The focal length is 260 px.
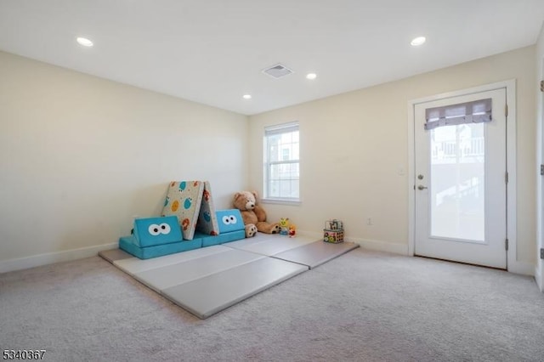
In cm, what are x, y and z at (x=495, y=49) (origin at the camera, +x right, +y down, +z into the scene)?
(240, -142, 278)

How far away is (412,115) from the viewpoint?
3.44 meters

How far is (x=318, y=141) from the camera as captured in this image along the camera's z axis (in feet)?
14.5

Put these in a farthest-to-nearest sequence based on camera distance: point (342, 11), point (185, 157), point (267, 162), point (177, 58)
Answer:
point (267, 162)
point (185, 157)
point (177, 58)
point (342, 11)

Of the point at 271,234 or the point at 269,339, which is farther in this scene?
the point at 271,234

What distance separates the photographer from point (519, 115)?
108 inches

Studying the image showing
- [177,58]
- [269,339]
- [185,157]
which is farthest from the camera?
[185,157]

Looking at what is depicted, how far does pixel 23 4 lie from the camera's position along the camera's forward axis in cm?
206

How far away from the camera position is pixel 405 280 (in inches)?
101

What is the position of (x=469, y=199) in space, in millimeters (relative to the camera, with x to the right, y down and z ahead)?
(2321, 215, 3025)

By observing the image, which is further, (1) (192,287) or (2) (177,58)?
(2) (177,58)

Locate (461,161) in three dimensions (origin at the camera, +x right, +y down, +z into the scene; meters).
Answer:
(2.26, -0.23, 3.08)

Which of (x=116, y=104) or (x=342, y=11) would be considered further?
(x=116, y=104)

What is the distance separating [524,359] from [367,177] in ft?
8.65

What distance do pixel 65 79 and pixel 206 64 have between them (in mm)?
1775

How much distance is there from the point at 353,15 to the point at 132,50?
2269mm

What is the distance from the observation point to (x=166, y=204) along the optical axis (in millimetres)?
4109

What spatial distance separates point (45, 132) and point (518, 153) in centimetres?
531

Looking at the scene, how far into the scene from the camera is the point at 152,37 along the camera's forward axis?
8.30ft

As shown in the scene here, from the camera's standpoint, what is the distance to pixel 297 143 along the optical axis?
4855mm

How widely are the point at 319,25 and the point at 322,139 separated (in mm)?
2171

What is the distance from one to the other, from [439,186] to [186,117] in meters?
3.94

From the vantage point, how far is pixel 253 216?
4945mm
